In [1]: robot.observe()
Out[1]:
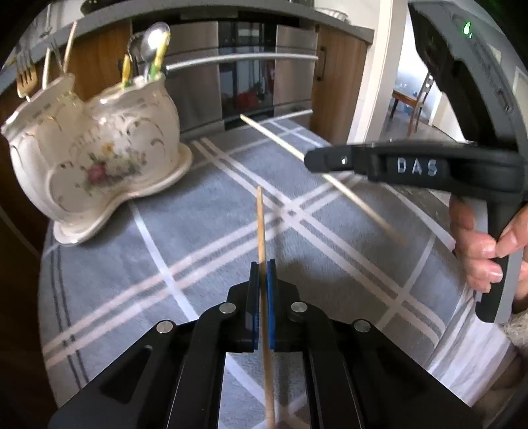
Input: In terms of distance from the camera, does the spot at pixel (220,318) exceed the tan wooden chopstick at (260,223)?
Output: No.
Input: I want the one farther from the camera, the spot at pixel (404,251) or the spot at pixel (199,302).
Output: The spot at pixel (404,251).
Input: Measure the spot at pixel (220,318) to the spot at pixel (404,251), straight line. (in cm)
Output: 17.8 centimetres.
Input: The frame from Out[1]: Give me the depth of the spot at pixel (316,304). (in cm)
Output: 13.2 centimetres.
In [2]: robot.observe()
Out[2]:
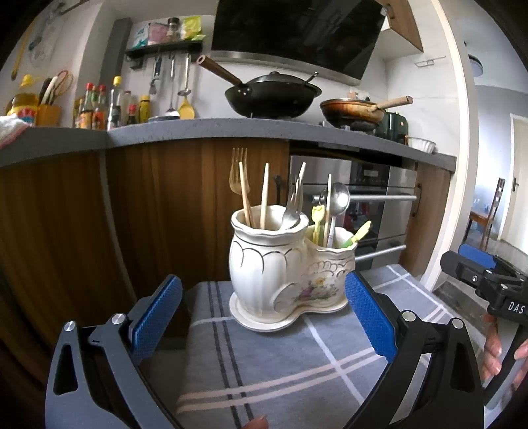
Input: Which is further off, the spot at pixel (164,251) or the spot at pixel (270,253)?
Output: The spot at pixel (164,251).
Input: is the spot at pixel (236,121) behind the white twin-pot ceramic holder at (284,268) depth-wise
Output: Yes.
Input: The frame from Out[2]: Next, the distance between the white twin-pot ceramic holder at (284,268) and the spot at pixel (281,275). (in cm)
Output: 1.0 centimetres.
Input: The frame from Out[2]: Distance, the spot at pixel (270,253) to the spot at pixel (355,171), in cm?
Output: 50.2 centimetres.
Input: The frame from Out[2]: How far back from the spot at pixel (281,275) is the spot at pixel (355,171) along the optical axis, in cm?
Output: 37.3 centimetres.
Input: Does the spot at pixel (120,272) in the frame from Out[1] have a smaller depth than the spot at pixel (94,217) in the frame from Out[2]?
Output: Yes.
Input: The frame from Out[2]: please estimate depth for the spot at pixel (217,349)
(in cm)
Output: 21.4 centimetres.
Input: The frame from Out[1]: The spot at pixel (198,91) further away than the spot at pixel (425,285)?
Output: Yes.
